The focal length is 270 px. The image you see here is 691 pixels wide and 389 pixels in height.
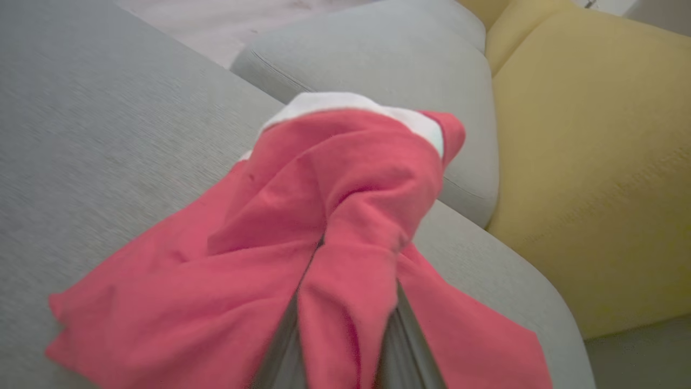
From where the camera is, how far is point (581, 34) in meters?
0.690

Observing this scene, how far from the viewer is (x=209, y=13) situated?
45.24 inches

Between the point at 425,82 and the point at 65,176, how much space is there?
675 mm

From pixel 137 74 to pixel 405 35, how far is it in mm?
834

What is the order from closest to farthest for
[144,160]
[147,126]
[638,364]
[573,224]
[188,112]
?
[144,160] → [147,126] → [188,112] → [573,224] → [638,364]

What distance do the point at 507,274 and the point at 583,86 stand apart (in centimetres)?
46.6

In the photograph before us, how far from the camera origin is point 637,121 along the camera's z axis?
0.350 metres

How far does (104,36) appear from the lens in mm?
274

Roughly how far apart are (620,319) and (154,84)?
2.476 feet

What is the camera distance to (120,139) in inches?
7.86

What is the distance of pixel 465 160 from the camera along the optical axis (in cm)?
51.4

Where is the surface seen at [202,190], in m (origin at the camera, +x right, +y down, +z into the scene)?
(-0.110, -0.020, 0.203)

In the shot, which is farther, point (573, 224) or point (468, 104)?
point (468, 104)

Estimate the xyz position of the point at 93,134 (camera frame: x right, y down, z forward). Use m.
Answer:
(-0.190, -0.062, 0.193)

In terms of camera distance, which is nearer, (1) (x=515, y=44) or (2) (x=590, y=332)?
(2) (x=590, y=332)

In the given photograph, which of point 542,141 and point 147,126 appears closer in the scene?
point 147,126

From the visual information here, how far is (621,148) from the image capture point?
13.92 inches

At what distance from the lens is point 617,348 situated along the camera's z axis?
46.7 cm

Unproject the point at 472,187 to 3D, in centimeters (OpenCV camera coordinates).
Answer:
(23.3, -5.3, 48.8)

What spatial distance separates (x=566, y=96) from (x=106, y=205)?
76.7 centimetres

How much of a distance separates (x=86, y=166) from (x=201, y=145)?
0.266 feet

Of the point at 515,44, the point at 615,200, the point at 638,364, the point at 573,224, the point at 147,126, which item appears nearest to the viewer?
the point at 147,126

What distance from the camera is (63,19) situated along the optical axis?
0.264m
